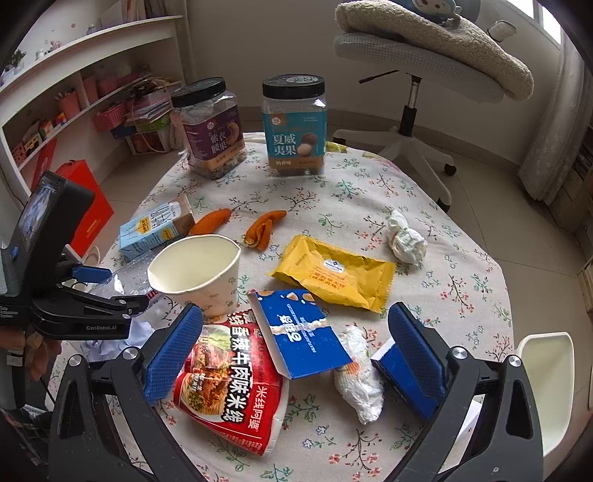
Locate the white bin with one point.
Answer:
(552, 375)

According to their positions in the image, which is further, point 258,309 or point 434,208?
point 434,208

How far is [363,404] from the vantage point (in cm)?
14.5

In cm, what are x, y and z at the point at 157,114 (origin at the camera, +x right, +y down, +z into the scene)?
(-66.8, -61.5, 81.8)

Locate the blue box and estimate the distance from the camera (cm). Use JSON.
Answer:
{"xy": [300, 330], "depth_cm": 17.3}

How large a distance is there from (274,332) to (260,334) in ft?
0.09

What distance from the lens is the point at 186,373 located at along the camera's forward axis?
0.14 m

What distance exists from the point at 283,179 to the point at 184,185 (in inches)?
7.17

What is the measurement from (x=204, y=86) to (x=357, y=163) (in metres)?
0.29

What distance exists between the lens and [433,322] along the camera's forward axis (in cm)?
21.4

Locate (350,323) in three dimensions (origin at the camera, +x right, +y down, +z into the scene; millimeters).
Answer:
(56, 83, 222)

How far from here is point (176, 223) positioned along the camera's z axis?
0.28 meters

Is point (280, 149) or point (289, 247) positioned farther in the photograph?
point (280, 149)

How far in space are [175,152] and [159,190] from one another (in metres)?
0.83

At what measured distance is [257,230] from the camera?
0.903ft

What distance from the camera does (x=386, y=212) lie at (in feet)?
1.02

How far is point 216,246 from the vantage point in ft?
0.63

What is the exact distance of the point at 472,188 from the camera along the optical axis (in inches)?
31.47
